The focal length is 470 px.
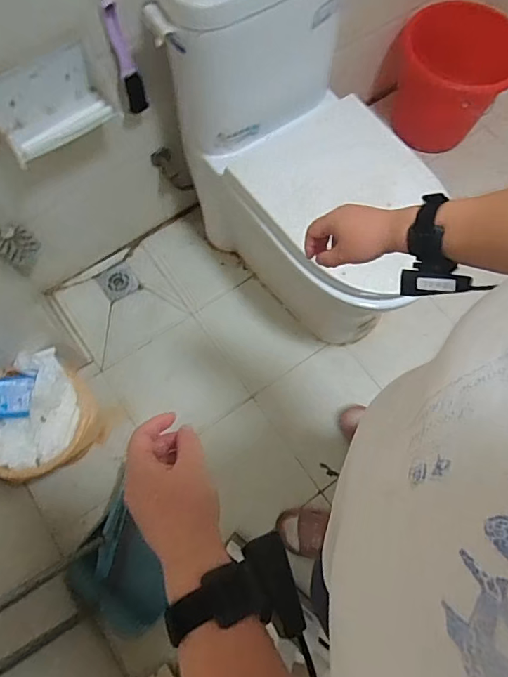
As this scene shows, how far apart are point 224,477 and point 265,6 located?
100.4cm

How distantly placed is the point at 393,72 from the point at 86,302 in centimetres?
125.6

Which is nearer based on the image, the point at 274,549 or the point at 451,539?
the point at 451,539

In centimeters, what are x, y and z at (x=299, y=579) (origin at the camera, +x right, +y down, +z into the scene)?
(11.2, 59.2, 116.9)

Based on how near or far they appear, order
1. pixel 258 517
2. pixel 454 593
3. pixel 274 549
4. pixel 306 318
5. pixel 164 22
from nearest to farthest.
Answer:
pixel 454 593 → pixel 274 549 → pixel 164 22 → pixel 258 517 → pixel 306 318

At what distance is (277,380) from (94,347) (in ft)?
1.703

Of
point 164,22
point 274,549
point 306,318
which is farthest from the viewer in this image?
point 306,318

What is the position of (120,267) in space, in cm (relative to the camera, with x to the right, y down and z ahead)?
(-40.5, -21.4, 141.2)

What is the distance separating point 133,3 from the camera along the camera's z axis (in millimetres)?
794

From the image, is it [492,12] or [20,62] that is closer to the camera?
[20,62]

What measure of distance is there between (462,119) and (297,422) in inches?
54.27

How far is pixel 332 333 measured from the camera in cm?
134.1

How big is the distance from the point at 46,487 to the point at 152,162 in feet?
2.823

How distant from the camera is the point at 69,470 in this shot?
3.877ft

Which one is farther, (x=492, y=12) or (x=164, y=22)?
(x=492, y=12)

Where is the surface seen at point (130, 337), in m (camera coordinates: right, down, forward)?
(-0.354, -0.003, 1.337)

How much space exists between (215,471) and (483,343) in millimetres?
1027

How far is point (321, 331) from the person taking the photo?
52.96 inches

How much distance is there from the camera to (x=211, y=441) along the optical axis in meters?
1.219

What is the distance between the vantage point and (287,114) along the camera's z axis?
1.087 metres

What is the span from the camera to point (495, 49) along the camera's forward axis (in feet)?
5.017

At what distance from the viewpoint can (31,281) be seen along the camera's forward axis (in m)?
1.262

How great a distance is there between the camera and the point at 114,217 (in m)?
1.302
